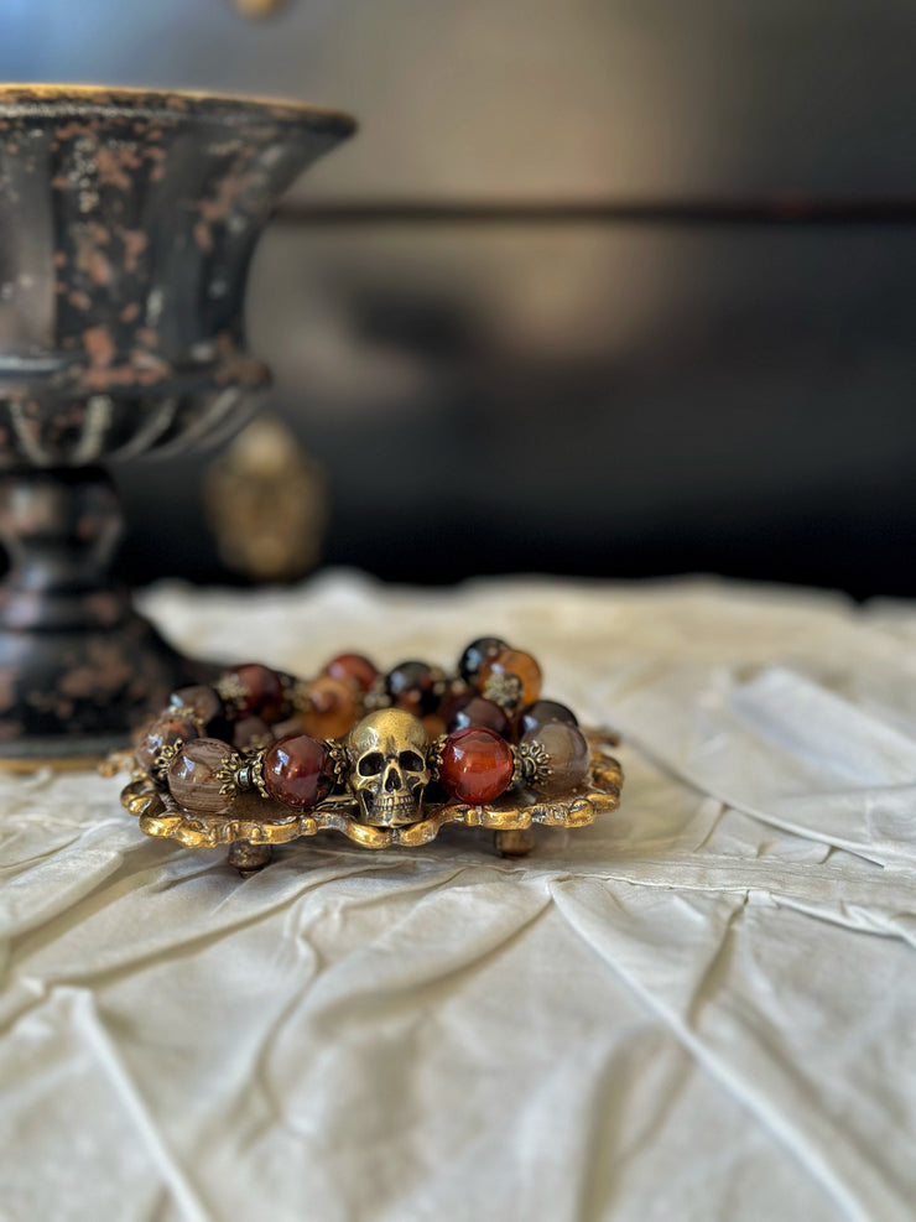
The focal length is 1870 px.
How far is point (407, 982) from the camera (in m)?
0.271
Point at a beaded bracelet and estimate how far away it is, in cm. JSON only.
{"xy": [370, 755], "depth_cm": 29.6}
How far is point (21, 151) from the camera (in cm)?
34.0
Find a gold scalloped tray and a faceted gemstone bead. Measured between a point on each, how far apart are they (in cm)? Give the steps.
Gold scalloped tray: at (344, 820), depth: about 29.5 cm
Faceted gemstone bead: at (475, 765), depth: about 29.8 cm
Offset in the image plane: about 2.2 cm
Depth offset = 29.8 - 29.5 = 0.3 cm
Distance = sqrt(offset in the image plane^2 + depth offset^2) = sqrt(2.2^2 + 0.3^2) = 2.2 cm
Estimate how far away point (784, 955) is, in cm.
28.0
